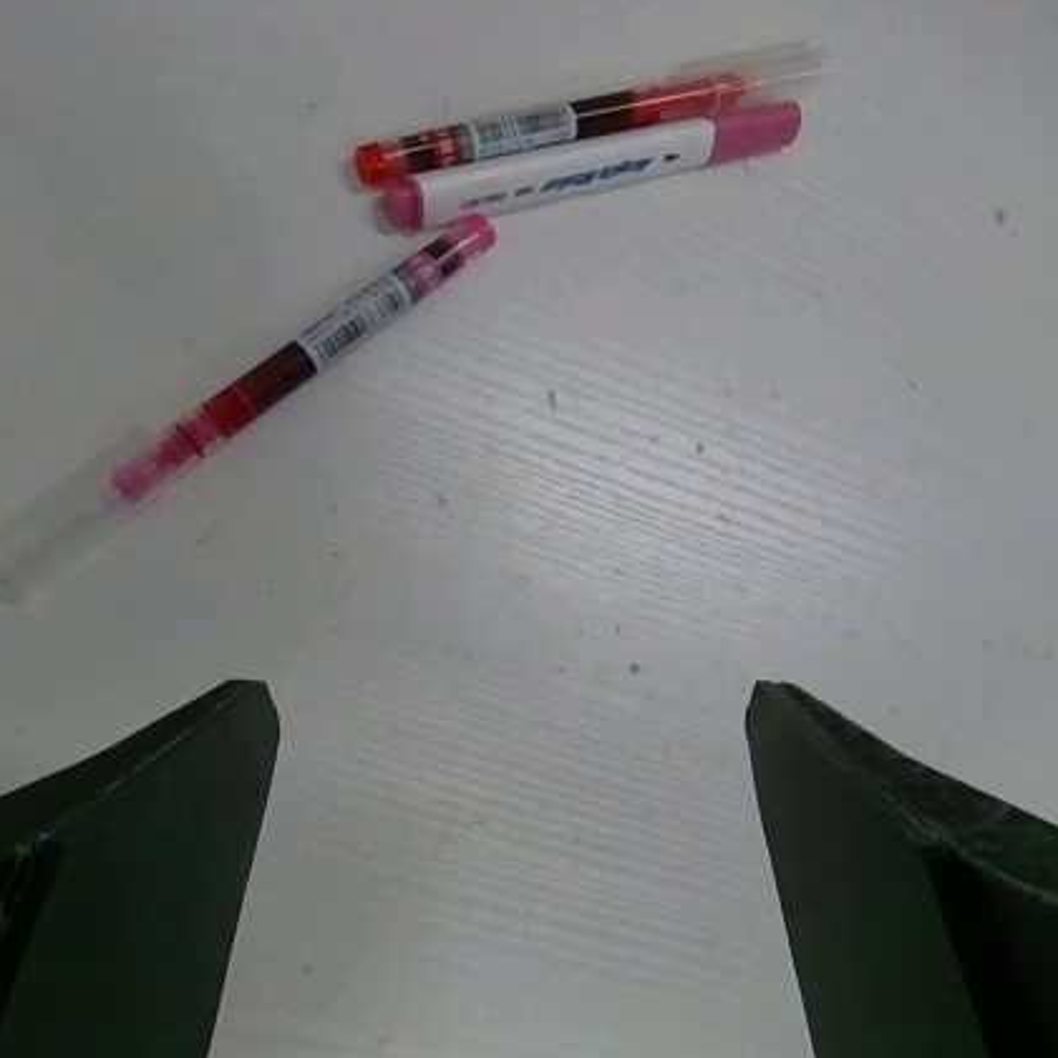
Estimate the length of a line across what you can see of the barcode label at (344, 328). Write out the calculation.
True size ≈ 2.9 cm
Opposite edges: (309, 353), (406, 285)
Apparent size = √((406 − 309)² + (353 − 285)²) = 118 px
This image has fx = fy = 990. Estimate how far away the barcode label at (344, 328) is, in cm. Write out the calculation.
Distance = focal length × true size / apparent size = 990 × 2.9 / 118 = 24.3 cm
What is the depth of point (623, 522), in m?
0.258
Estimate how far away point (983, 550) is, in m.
0.294
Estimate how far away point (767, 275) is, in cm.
27.8
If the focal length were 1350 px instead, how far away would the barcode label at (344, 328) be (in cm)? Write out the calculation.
Distance = focal length × true size / apparent size = 1350 × 2.9 / 118 = 33.2 cm
